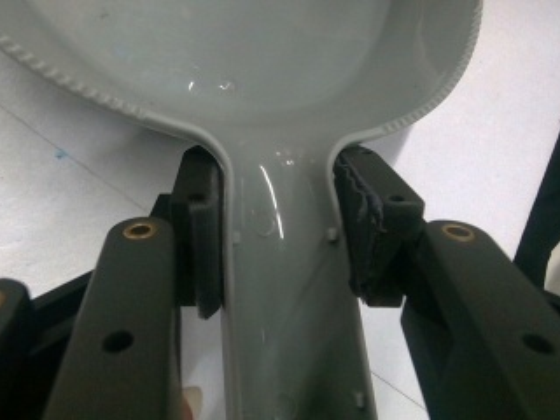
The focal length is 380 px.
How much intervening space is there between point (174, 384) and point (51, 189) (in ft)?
0.26

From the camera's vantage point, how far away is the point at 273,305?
86mm

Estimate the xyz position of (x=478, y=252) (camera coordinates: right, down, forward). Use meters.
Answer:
(0.037, 0.008, 0.074)

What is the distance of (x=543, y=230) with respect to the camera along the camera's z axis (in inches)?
12.53

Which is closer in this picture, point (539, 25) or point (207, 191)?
point (207, 191)

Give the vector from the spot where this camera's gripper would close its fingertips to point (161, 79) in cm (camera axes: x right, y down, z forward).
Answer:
(-3.2, -3.5, 0.4)

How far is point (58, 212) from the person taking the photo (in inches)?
4.07

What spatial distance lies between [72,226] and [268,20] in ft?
0.31

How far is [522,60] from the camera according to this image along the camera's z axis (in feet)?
0.63

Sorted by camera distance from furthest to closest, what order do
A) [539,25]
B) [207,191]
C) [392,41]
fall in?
[539,25] > [392,41] > [207,191]

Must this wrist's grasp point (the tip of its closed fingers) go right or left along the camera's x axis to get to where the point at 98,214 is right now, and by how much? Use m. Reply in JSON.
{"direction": "left", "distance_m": 0.050}

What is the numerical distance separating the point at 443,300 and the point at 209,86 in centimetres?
9.0

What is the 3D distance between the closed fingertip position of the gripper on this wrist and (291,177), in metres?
0.01

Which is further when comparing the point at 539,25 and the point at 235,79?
the point at 539,25

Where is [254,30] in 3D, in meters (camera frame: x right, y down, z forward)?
(-0.009, -0.062, 0.130)

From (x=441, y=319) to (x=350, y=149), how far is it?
0.168 ft

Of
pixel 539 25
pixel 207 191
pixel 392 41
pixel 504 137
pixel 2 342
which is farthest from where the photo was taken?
pixel 539 25

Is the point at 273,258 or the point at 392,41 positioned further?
the point at 392,41

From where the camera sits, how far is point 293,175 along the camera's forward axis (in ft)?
0.32

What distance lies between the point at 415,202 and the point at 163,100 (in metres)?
0.07

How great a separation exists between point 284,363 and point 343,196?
41 mm

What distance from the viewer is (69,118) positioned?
0.359ft

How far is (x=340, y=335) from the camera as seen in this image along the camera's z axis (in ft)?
0.28

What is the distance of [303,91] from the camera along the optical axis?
0.13 m

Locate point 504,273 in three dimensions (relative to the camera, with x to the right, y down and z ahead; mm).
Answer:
(39, 11, 69)

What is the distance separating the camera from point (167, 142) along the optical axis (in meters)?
0.12

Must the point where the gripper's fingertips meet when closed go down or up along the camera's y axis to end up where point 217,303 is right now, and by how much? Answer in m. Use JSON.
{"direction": "down", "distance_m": 0.026}
